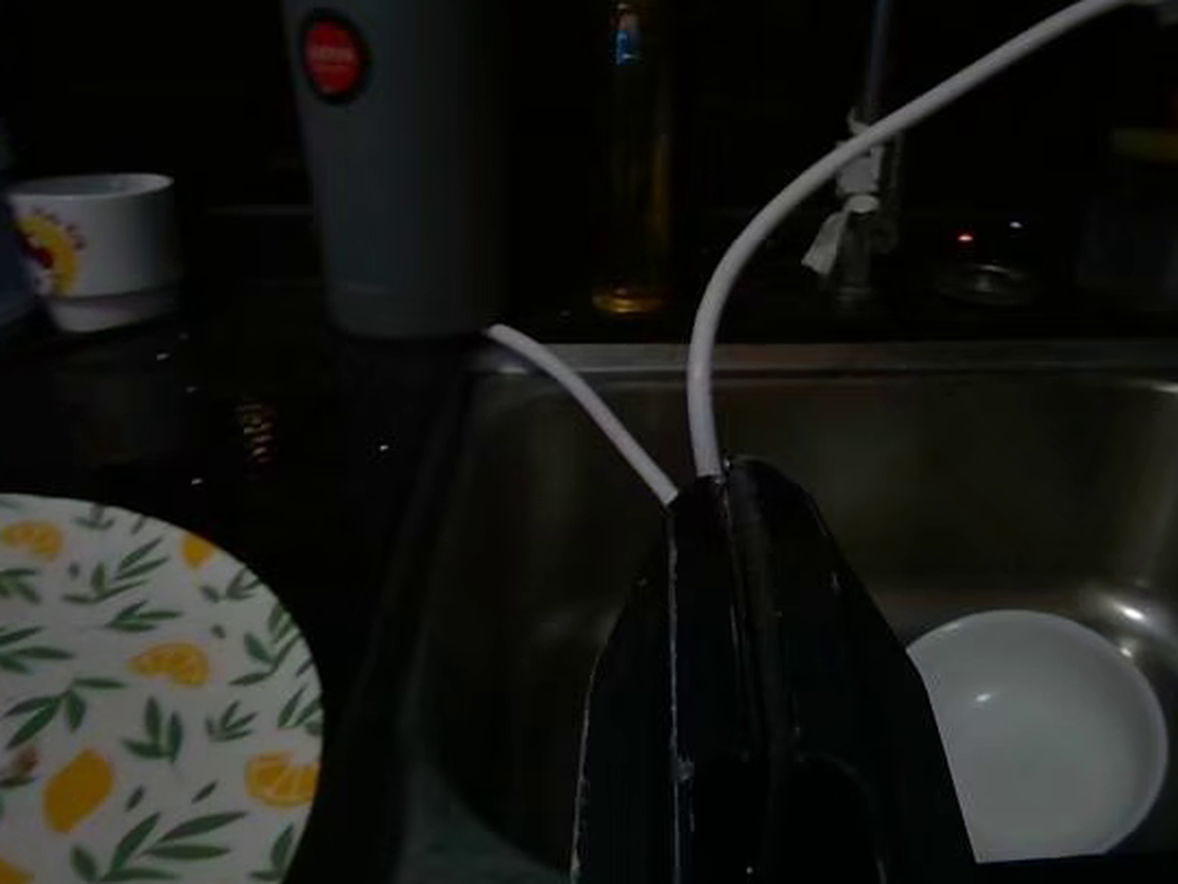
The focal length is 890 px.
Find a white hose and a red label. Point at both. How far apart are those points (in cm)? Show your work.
White hose: pixel (497, 334), depth ≈ 54.6 cm
Red label: pixel (334, 46), depth ≈ 45.4 cm
Offset in the image plane ≈ 15.9 cm
Depth offset = 54.6 - 45.4 = 9.2 cm
Distance = sqrt(offset in the image plane^2 + depth offset^2) = sqrt(15.9^2 + 9.2^2) = 18.4 cm
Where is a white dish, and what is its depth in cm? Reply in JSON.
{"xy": [1054, 728], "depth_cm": 49.5}
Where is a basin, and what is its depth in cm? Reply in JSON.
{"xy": [1155, 493], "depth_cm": 58.1}
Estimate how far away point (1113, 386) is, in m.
0.57
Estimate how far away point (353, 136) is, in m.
0.47
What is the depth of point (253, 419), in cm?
42.2
